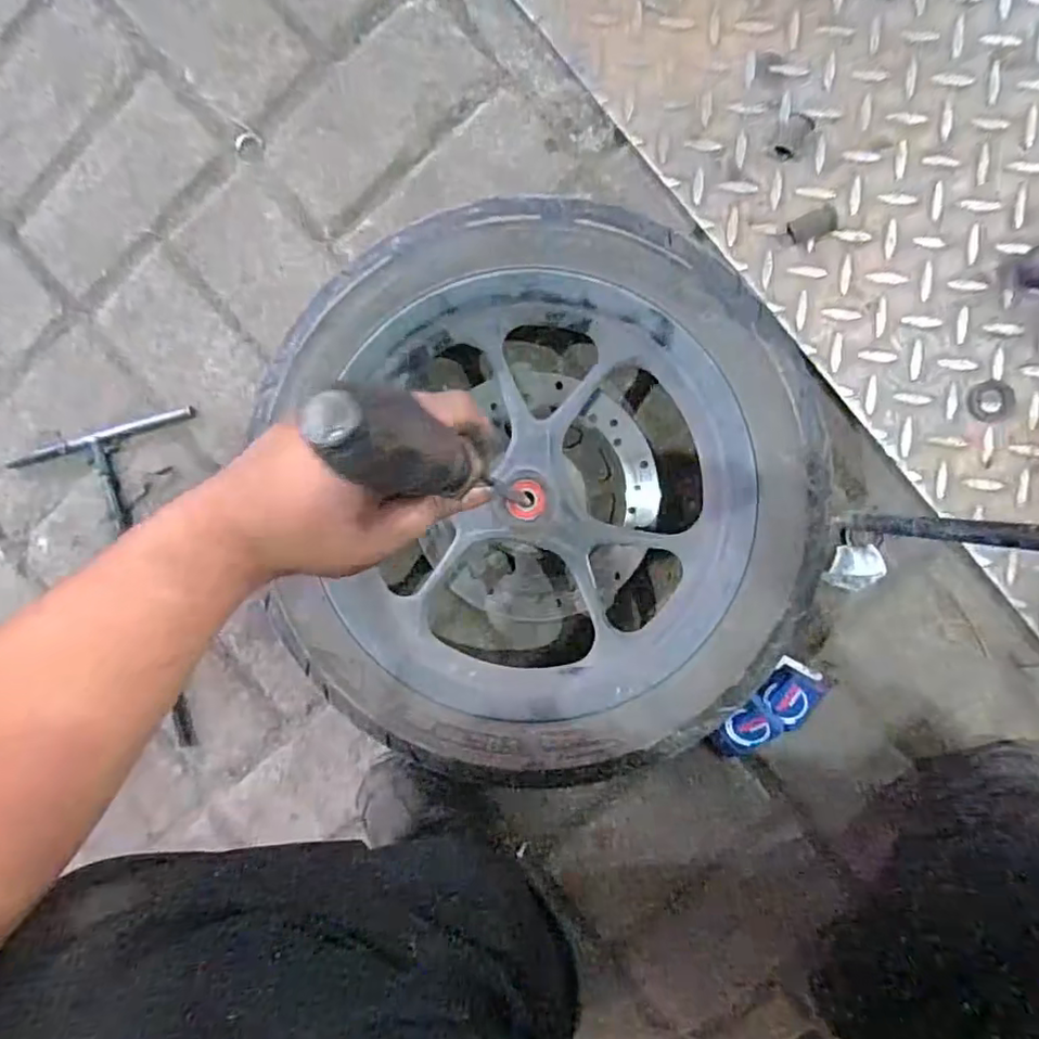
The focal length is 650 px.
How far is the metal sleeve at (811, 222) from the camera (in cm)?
50.7
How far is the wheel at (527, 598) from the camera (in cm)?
51.2
